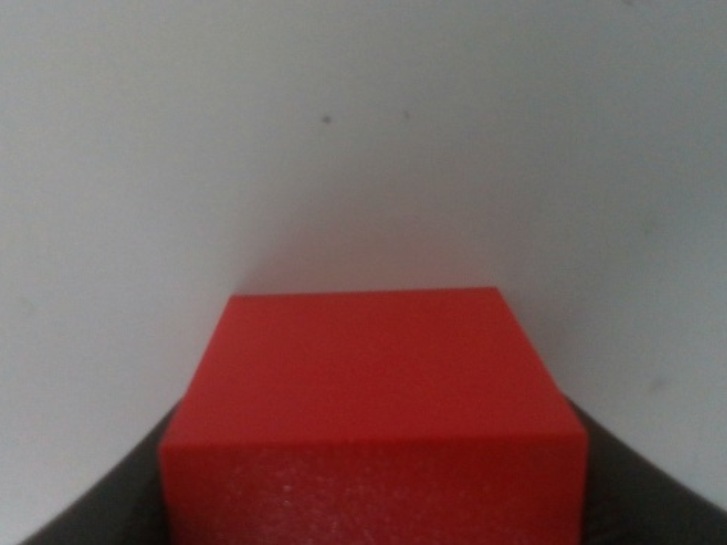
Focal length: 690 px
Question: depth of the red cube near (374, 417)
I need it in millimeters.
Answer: The z-distance from the camera to the red cube near (374, 417) is 85 millimeters.

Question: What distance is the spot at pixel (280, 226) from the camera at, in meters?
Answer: The distance from the camera to the spot at pixel (280, 226) is 0.134 meters.

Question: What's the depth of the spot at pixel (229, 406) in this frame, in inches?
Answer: From the viewpoint of this photo, the spot at pixel (229, 406) is 3.5 inches away.

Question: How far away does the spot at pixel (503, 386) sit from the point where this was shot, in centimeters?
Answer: Relative to the camera, the spot at pixel (503, 386) sits at a depth of 9.4 centimeters.

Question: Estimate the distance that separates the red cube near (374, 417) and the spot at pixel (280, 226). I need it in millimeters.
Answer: Between the red cube near (374, 417) and the spot at pixel (280, 226), the distance is 58 millimeters.

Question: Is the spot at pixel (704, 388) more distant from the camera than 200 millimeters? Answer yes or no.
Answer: No

